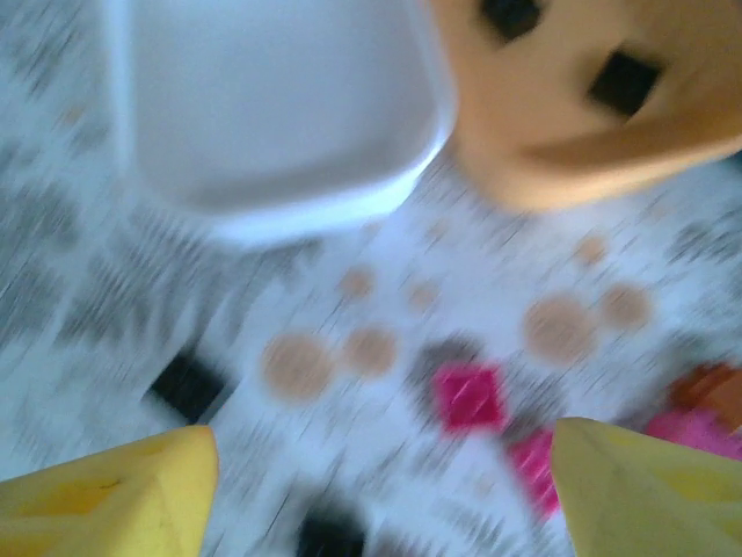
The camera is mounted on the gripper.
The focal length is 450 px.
Input: In the camera view, is neither 'the gripper is left of the small black plastic block @ (x=624, y=81)' nor 'the small black plastic block @ (x=624, y=81) is right of the gripper' false?
Output: Yes.
Input: Rotate the picture so its right edge becomes the top. Is the pink lego @ (x=467, y=388) now below or above the small black plastic block @ (x=624, y=81)?
Output: Below.
